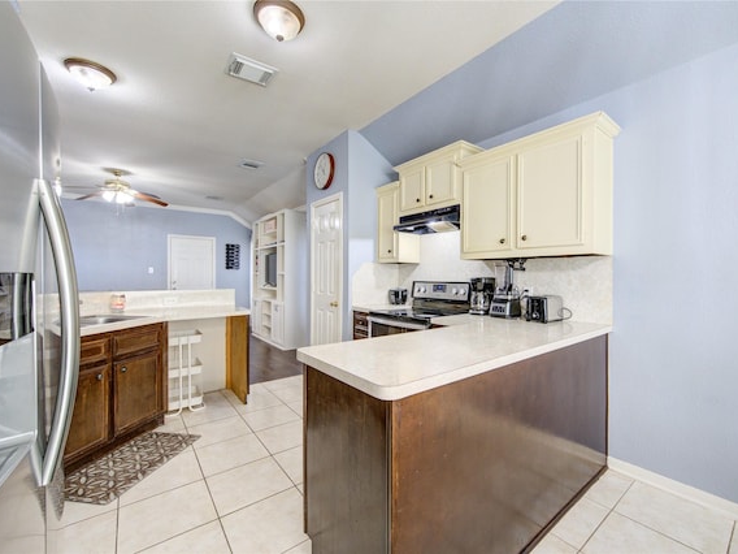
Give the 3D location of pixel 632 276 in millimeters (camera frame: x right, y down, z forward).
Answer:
(1636, -5, 2057)

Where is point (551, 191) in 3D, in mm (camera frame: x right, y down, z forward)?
(1159, -539, 2116)

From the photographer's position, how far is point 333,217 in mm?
3878

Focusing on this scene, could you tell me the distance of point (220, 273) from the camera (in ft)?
25.7

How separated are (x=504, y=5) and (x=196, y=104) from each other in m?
2.61

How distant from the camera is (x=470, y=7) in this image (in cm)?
190

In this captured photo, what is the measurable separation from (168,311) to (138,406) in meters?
0.91

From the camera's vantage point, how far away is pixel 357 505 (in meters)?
1.17

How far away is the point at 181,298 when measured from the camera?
3.54 meters

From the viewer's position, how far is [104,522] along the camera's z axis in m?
1.73

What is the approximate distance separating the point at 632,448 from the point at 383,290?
2.47 meters

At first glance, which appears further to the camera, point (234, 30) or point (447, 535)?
point (234, 30)

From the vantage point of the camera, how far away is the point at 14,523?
648mm

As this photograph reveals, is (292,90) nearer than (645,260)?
No

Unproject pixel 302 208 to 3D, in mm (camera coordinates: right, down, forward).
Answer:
(-1116, -1151, 5786)

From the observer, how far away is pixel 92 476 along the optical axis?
2100 mm

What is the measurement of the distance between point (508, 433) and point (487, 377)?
297mm

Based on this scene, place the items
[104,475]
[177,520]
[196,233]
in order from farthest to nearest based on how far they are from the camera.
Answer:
[196,233], [104,475], [177,520]

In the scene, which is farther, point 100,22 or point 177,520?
point 100,22

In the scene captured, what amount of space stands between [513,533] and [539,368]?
0.70 meters

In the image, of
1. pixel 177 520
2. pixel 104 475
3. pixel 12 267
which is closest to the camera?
pixel 12 267

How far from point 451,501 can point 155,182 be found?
6.36m

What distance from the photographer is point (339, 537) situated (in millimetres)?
1267
